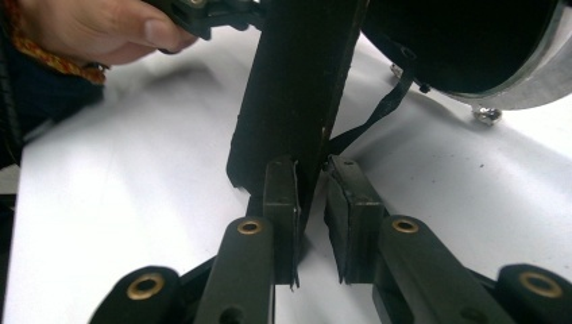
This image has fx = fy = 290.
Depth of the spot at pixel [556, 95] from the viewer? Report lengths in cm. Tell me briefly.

Somewhere near 9.5cm.

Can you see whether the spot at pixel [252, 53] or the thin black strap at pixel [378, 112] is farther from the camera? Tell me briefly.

The spot at pixel [252, 53] is the more distant one.

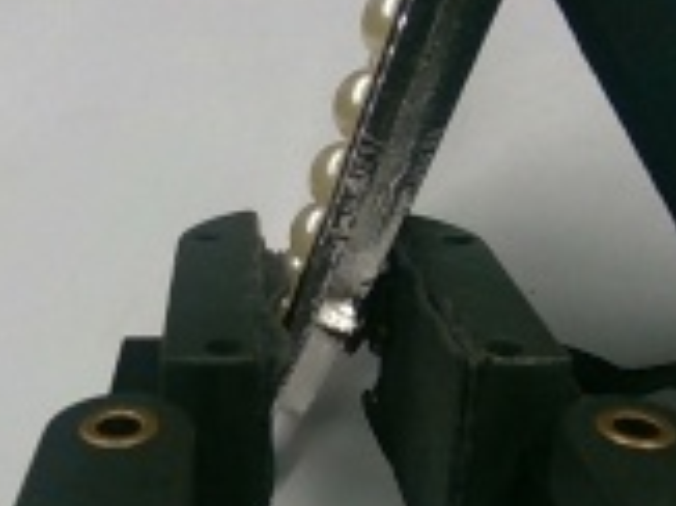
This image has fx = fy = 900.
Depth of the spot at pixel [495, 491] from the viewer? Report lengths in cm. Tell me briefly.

Somewhere near 8.8cm.

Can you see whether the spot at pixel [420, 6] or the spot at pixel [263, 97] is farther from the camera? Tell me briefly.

The spot at pixel [263, 97] is the more distant one.

